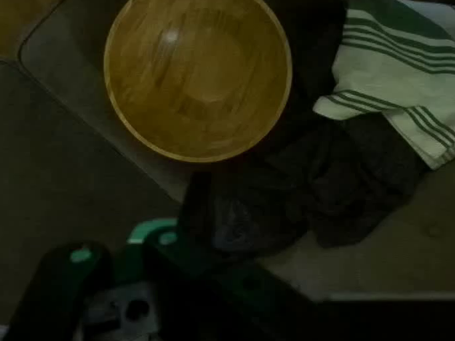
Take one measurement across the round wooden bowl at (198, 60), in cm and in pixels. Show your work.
Physical size ≈ 28.0 cm
Opposite edges: (104, 71), (291, 63)
Size in pixels = sqrt((291 - 104)^2 + (71 - 63)^2) = 187 px
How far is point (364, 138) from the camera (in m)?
0.799
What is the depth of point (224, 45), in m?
0.833
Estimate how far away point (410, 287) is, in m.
0.818
